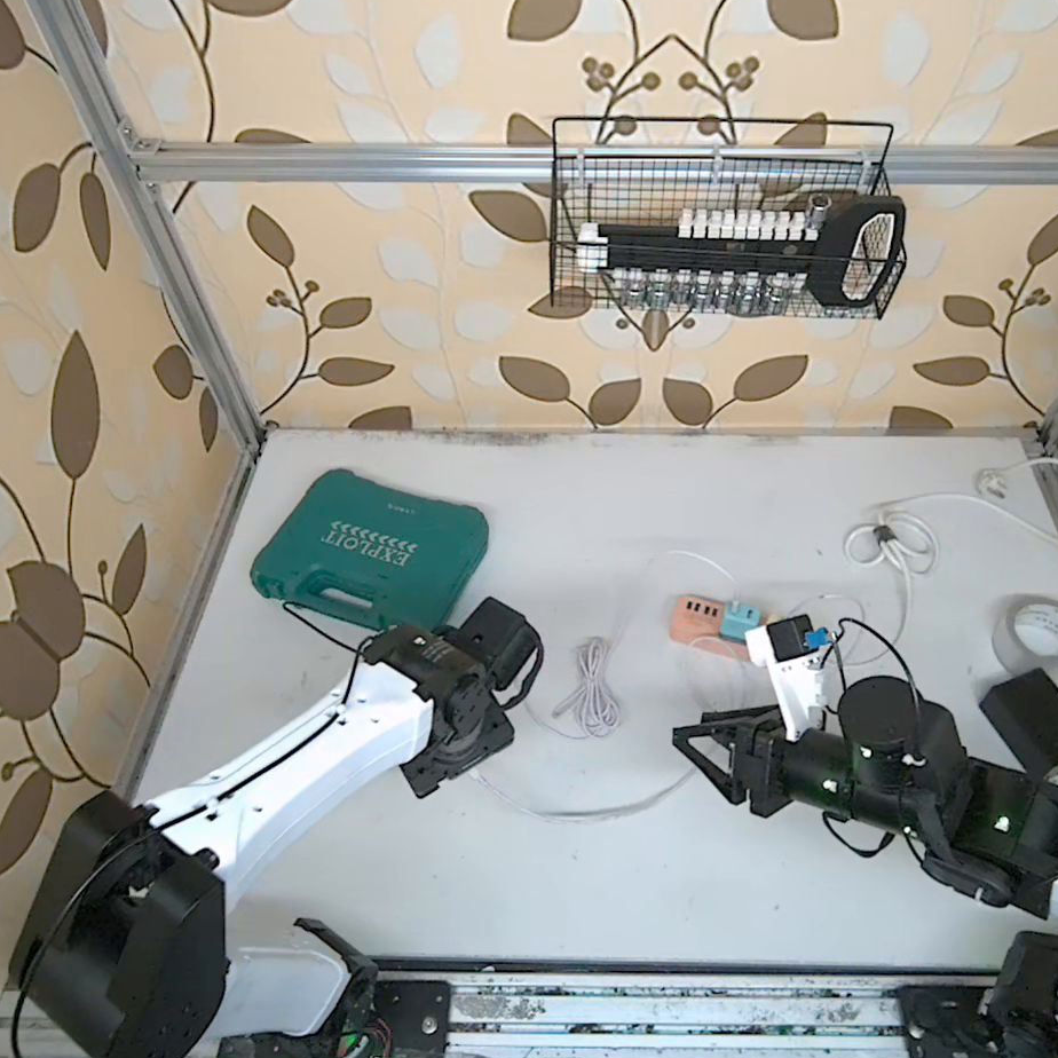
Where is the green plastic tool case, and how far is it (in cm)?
(345, 543), 104.1 cm
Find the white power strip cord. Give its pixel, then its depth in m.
(1049, 492), 1.181 m
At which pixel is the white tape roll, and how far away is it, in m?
(1037, 632), 1.008 m
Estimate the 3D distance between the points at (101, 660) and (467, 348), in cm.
57.9
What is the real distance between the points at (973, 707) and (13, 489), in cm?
101.1
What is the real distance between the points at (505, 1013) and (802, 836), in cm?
34.3
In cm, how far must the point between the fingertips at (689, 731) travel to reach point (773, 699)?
10.3
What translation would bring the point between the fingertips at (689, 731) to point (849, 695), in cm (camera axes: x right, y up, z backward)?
9.4, 6.1, 14.5
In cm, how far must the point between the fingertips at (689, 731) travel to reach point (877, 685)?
19.7
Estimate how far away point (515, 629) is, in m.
0.690
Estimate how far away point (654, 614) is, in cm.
103.7
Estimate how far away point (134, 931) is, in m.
0.415
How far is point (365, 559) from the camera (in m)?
1.033
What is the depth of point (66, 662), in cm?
86.1
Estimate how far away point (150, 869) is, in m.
0.461
